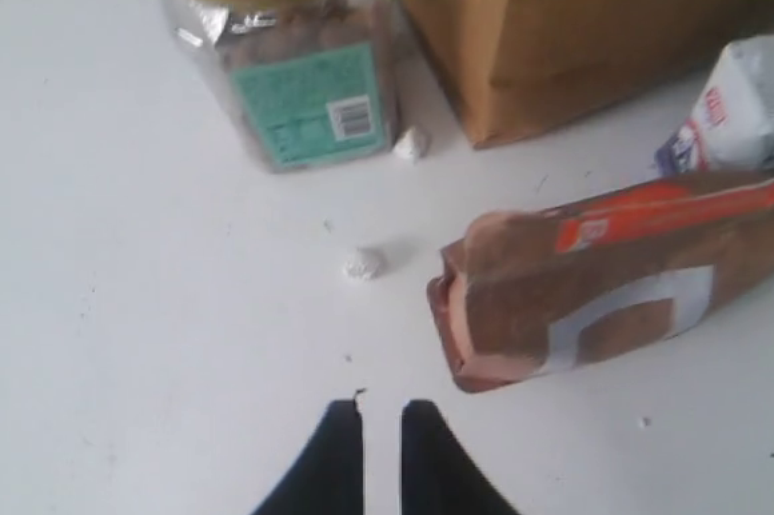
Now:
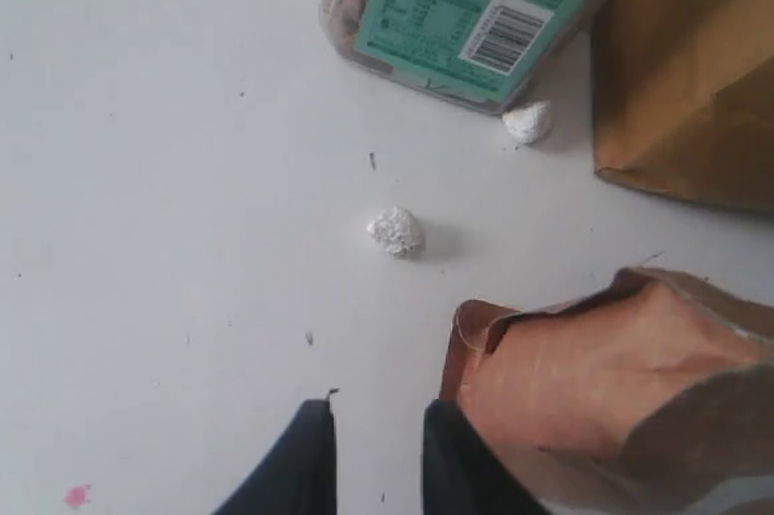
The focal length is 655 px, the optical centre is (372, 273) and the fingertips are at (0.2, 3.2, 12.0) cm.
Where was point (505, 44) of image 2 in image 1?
[357, 121]
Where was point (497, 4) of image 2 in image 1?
[333, 109]
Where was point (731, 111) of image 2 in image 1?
[507, 84]
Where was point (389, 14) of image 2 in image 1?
[280, 144]
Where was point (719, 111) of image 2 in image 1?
[500, 88]
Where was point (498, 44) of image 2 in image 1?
[353, 123]
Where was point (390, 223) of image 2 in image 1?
[355, 262]
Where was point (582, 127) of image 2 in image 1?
[452, 124]
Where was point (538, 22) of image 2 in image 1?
[363, 102]
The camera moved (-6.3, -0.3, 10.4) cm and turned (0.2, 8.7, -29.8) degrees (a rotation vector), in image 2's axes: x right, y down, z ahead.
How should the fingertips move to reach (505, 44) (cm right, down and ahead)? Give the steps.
Match in image 1: (357, 121)
Lens distortion: small
Corrected for the turn = (357, 121) rotated by (-0.2, -8.7, 29.8) degrees = (339, 110)
Disparity in x = 339 − 505 = -166 px
Pixels from centre = 339 − 372 = -33 px
Depth = (focal length × move right − pixels from centre × move ahead) ÷ disparity = (655 × (-6.3) − (-33) × 10.4) ÷ (-166) = (-4126.5 − (-343.2)) ÷ (-166) = -3783.3 ÷ (-166) = 22.8 cm
Right of the camera = (x − centre x) × depth ÷ focal length = (505 − 372) × 22.8 ÷ 655 = 4.6 cm
Down from the camera = (y − centre y) × depth ÷ focal length = (44 − 273) × 22.8 ÷ 655 = -8.0 cm
From the fingertips = (right, down, depth) − fingertips = (4.6, -8.0, 22.8) − (0.2, 3.2, 12.0) = (4.4, -11.2, 10.8) cm
Between the fingers? no
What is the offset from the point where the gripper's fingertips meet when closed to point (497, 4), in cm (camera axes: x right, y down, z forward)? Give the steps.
Match in image 1: (333, 109)
Lens distortion: small
Corrected for the turn = (333, 109) rotated by (-0.2, -8.7, 29.8) degrees = (324, 87)
Disparity in x = 324 − 497 = -173 px
Pixels from centre = 324 − 372 = -48 px
Depth = (focal length × move right − pixels from centre × move ahead) ÷ disparity = (655 × (-6.3) − (-48) × 10.4) ÷ (-173) = (-4126.5 − (-499.2)) ÷ (-173) = -3627.3 ÷ (-173) = 21.0 cm
Right of the camera = (x − centre x) × depth ÷ focal length = (497 − 372) × 21.0 ÷ 655 = 4.0 cm
Down from the camera = (y − centre y) × depth ÷ focal length = (4 − 273) × 21.0 ÷ 655 = -8.6 cm
From the fingertips = (right, down, depth) − fingertips = (4.0, -8.6, 21.0) − (0.2, 3.2, 12.0) = (3.8, -11.8, 9.0) cm
Between the fingers? no
